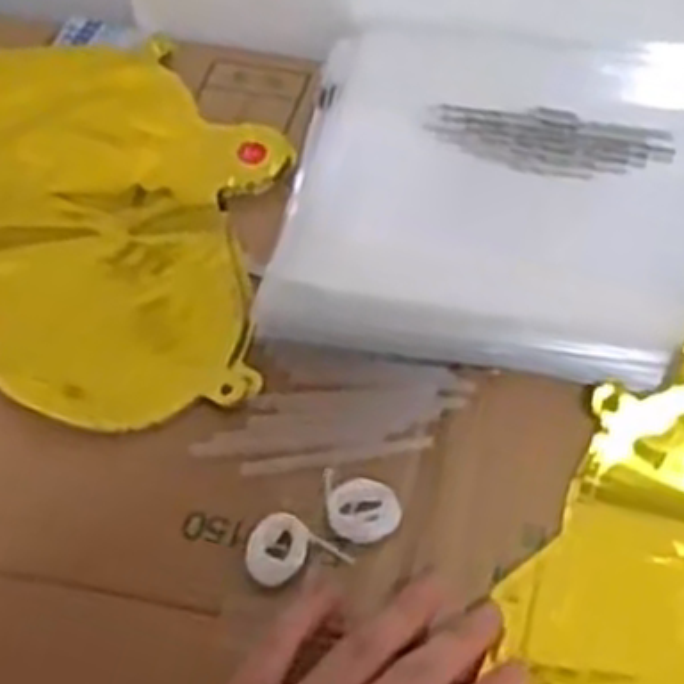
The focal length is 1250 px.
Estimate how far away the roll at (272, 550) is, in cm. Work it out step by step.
Edge pixels: (276, 512), (276, 590)
Actual size: about 3.0 cm
Apparent size = 590 - 512 = 78 px
Distance from the camera = focal length * actual size / apparent size = 1250 * 3.0 / 78 = 48.1 cm
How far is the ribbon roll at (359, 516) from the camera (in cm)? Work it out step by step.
Edge pixels: (324, 512), (403, 512)
Actual size: about 3.0 cm
Apparent size = 403 - 324 = 79 px
Distance from the camera = focal length * actual size / apparent size = 1250 * 3.0 / 79 = 47.5 cm
